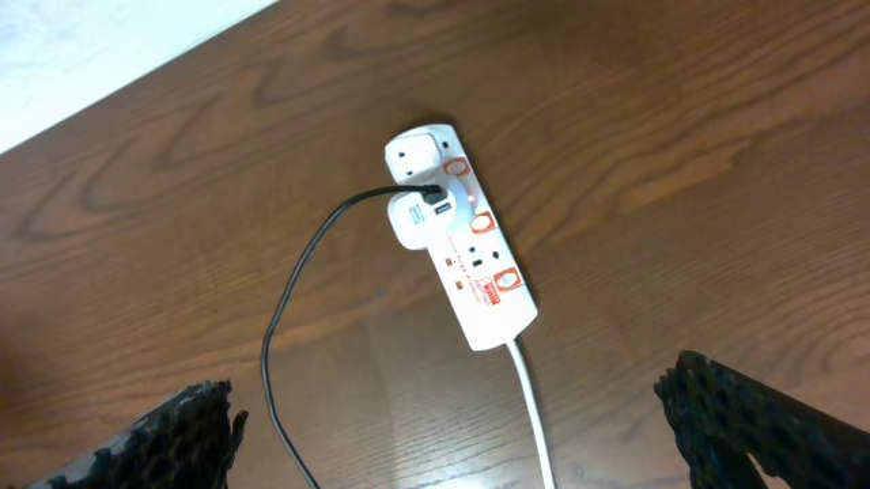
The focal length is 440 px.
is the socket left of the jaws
no
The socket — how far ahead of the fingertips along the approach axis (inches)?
11.1
